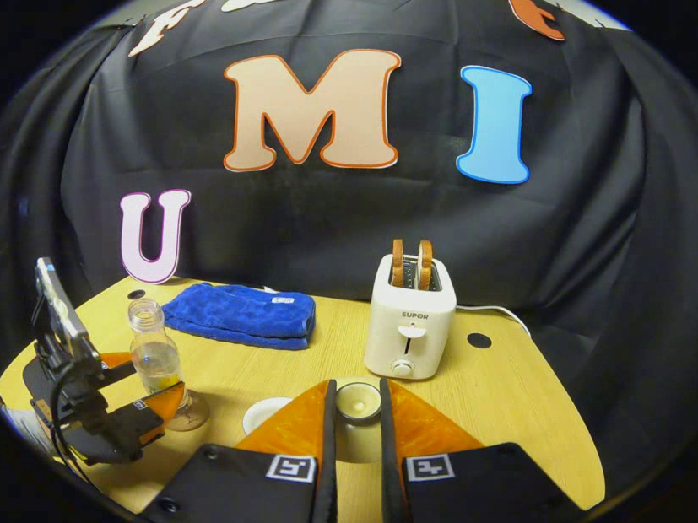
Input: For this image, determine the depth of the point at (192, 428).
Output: Close to 25.5 cm.
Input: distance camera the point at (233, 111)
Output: It's about 50.2 cm away.
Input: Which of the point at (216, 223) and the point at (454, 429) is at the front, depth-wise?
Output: the point at (454, 429)
